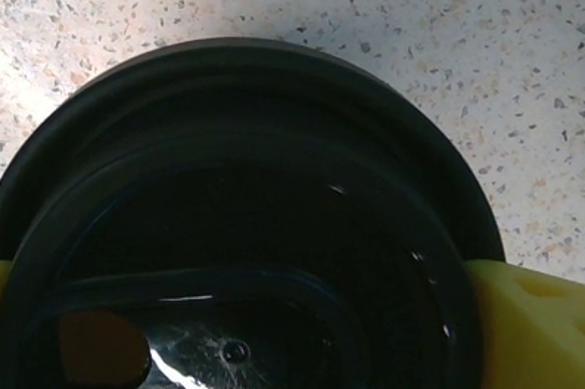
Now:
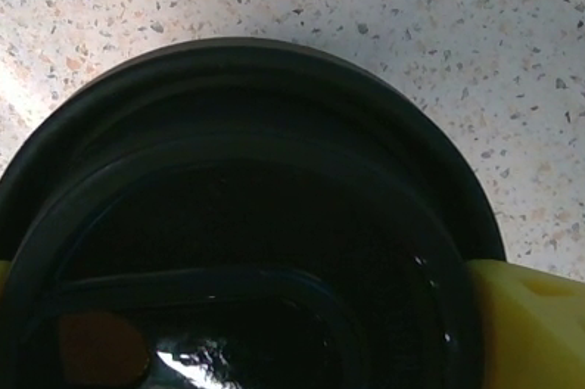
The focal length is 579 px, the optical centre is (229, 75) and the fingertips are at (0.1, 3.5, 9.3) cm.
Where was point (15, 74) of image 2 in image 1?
[19, 87]
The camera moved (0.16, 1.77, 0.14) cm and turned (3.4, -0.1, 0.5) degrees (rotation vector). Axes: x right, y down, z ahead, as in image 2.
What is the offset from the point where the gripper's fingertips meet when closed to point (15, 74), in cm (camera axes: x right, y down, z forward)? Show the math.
Same point in image 1: (19, 87)
Lens distortion: small
Without the rotation = (19, 87) rotated by (-3.4, 0.1, -0.5) degrees = (20, 123)
Shift in y = 123 − 74 = 49 px
Pixels from centre = 123 − 75 = 48 px
Depth = (focal length × move down − pixels from centre × move ahead) / shift = (579 × 1.77 − 48 × 0.14) / 49 = (1024.83 − 6.72) / 49 = 1018.11 / 49 = 20.8 cm
Right of the camera = (x − centre x) × depth / focal length = (15 − 229) × 20.8 / 579 = -7.7 cm
Down from the camera = (y − centre y) × depth / focal length = (74 − 75) × 20.8 / 579 = 0.0 cm
Offset = (right, down, depth) − fingertips = (-7.7, 0.0, 20.8) − (0.1, 3.5, 9.3) = (-7.8, -3.5, 11.5) cm
Between the fingers? no
